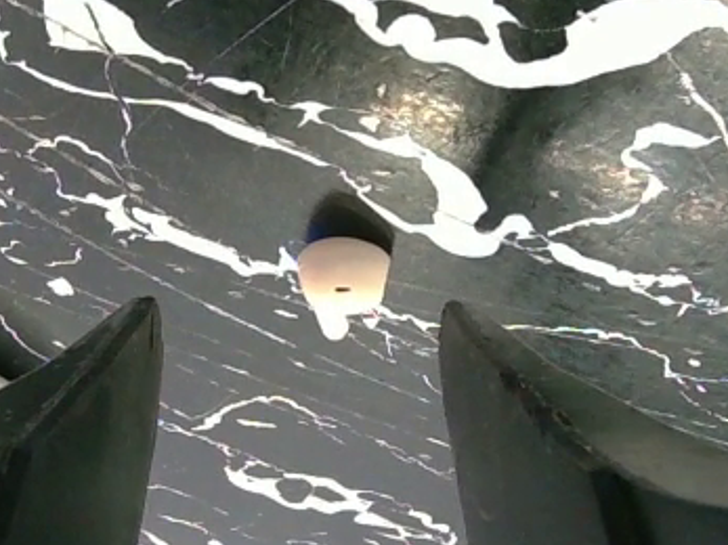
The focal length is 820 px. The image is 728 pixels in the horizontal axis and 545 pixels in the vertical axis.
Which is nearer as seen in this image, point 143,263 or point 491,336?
point 491,336

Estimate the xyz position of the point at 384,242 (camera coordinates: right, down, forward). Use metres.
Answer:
(0.004, -0.006, 0.163)

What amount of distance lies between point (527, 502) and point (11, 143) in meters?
0.123

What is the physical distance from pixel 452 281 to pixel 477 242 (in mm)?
13

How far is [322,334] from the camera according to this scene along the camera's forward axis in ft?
0.620

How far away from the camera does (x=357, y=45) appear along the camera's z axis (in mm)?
130

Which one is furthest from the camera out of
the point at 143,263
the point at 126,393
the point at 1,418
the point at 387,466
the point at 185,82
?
the point at 387,466

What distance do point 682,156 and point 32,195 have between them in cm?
12.9

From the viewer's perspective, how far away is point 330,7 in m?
0.125

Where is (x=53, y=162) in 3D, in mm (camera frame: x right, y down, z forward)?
(-64, -23, 163)

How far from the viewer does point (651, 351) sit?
17.1 cm

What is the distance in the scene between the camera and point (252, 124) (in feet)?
0.479

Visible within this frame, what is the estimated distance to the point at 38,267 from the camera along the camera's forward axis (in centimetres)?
19.1

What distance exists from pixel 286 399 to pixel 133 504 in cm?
8.8

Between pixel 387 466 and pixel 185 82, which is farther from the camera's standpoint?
pixel 387 466

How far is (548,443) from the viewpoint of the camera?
87mm

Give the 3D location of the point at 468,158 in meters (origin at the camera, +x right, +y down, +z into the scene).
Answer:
(0.018, -0.020, 0.143)

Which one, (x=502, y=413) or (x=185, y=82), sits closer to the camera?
(x=502, y=413)

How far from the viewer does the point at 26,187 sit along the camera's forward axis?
6.73 inches

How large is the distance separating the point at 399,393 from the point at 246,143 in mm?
79

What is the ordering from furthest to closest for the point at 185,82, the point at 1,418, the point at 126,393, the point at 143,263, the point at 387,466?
the point at 387,466
the point at 143,263
the point at 185,82
the point at 126,393
the point at 1,418

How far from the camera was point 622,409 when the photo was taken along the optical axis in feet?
0.322
